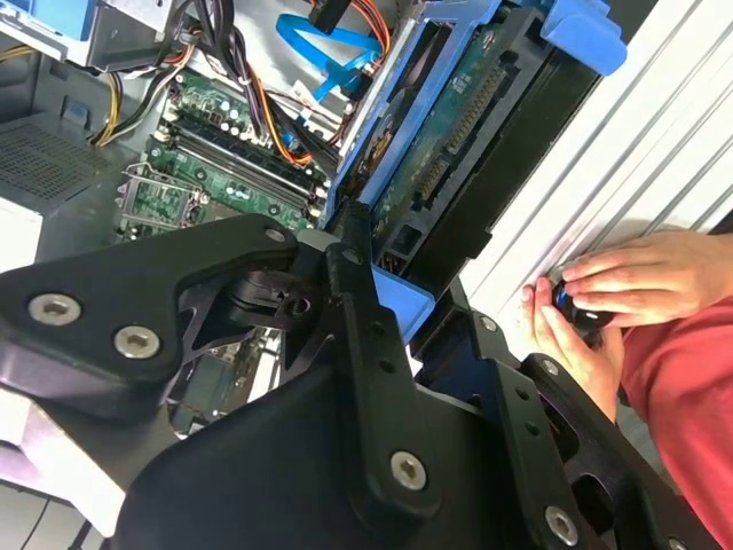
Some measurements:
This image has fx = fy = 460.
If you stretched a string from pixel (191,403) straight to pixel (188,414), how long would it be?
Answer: 1.8 centimeters
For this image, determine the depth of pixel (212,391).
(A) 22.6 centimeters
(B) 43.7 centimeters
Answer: B
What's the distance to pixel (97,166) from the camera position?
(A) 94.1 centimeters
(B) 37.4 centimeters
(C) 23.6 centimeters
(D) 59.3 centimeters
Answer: B
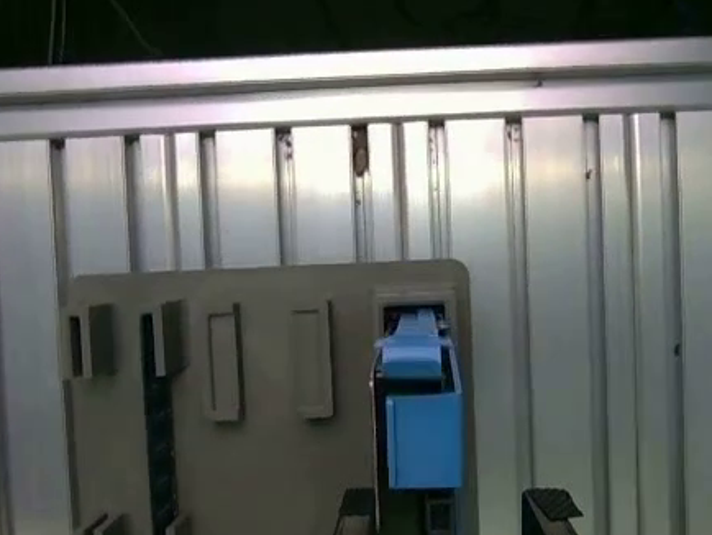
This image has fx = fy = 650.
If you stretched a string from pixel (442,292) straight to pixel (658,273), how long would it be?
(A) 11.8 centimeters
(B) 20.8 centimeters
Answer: A
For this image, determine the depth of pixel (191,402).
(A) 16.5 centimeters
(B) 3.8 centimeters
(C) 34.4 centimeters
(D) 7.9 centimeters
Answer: C
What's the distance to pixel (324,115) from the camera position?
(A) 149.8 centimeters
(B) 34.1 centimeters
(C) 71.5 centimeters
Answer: B
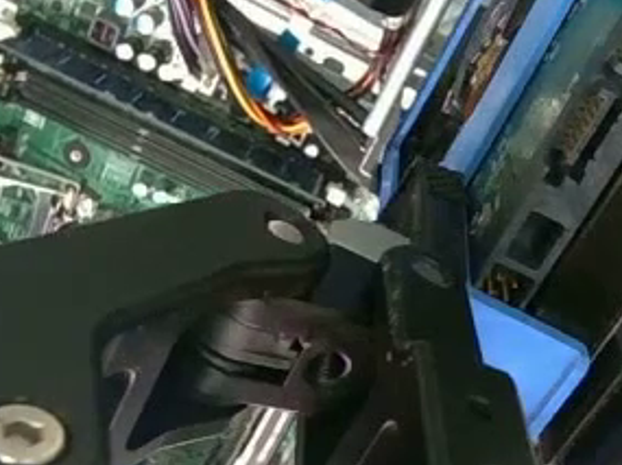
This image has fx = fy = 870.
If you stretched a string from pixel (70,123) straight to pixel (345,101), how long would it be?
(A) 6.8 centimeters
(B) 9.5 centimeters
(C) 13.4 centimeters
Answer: C
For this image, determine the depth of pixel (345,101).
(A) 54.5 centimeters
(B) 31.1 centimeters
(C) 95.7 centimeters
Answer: B
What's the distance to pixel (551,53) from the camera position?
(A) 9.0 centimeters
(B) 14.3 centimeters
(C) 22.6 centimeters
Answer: B
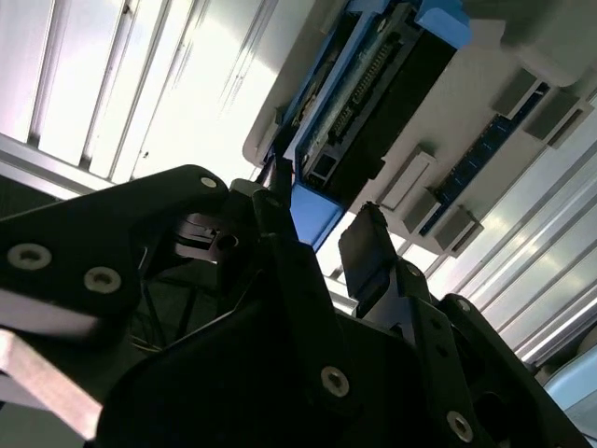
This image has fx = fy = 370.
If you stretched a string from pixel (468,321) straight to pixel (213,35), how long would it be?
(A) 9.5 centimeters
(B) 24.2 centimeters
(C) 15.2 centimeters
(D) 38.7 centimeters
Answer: B
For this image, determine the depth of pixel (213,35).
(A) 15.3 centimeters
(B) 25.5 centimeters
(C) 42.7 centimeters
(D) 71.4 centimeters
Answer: B
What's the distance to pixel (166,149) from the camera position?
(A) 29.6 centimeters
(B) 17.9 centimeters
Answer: A
